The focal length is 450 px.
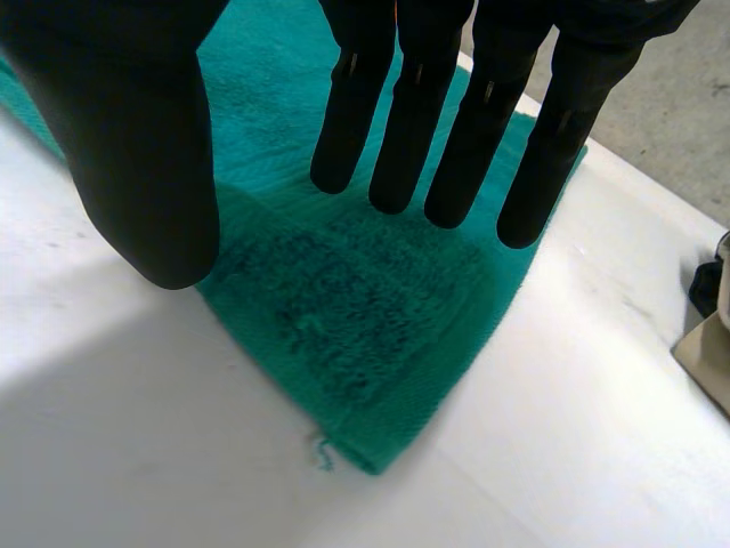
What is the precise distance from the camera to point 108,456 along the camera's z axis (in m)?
0.090

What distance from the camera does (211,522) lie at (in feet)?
0.288

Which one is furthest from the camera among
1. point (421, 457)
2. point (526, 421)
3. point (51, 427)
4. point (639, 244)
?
point (639, 244)

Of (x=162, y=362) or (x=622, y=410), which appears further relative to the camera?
(x=622, y=410)

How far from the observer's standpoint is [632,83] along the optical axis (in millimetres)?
499

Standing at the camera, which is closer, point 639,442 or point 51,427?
point 51,427

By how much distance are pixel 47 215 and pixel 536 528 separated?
153 mm

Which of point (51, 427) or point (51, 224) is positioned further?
point (51, 224)

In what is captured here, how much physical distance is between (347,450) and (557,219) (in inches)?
8.26

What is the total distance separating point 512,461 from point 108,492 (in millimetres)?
100

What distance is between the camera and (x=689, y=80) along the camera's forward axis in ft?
1.555

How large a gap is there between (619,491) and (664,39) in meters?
0.520

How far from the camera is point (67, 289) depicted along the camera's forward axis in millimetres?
108

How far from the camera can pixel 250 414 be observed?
0.346ft

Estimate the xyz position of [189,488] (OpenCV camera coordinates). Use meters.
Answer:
(-0.035, 0.044, 0.091)

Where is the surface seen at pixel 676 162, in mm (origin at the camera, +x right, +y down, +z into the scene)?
(360, -122, 507)

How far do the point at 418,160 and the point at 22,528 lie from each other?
0.138 m

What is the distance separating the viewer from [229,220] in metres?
0.147

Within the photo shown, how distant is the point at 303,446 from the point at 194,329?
1.59 inches

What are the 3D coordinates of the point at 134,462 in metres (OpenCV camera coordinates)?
(-0.046, 0.039, 0.090)

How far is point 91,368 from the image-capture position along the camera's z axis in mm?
99

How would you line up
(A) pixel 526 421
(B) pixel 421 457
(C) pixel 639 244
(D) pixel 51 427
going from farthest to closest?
1. (C) pixel 639 244
2. (A) pixel 526 421
3. (B) pixel 421 457
4. (D) pixel 51 427

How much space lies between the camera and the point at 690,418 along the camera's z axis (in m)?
0.170
